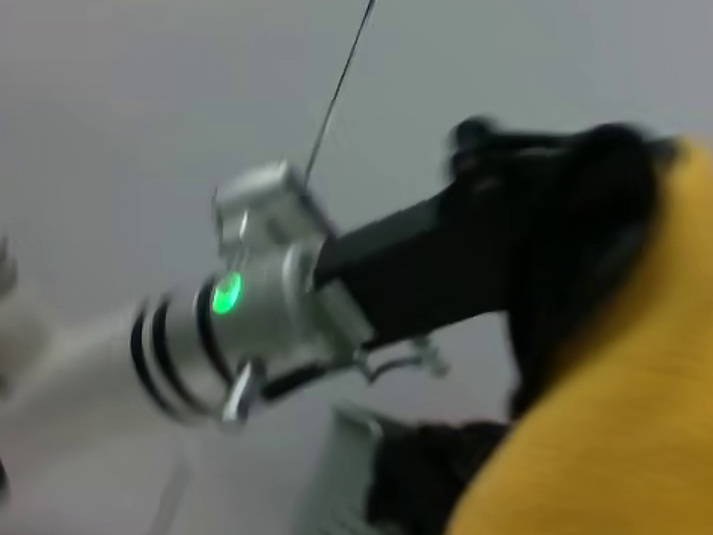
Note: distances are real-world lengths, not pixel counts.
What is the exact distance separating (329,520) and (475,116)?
385mm

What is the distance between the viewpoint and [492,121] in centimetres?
78.6

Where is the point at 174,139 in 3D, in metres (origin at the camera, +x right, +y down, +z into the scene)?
(-0.142, -0.100, 0.726)

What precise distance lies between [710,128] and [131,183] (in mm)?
515

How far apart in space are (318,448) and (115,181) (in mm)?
266

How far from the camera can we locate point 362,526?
20.68 inches

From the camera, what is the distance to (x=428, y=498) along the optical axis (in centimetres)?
48.0

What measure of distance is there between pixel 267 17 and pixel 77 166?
0.624 feet

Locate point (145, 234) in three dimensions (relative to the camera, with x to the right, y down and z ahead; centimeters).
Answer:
(-16.3, -2.6, 72.0)

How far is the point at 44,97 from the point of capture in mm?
706

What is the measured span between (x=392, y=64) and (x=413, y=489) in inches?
15.84

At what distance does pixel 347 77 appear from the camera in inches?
29.81

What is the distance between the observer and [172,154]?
28.58 inches

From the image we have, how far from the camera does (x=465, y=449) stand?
1.709 ft

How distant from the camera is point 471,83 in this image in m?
0.78

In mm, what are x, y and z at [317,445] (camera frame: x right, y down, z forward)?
(-32, 146, 751)

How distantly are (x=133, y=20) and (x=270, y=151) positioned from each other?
0.468ft

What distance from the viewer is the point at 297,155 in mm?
748
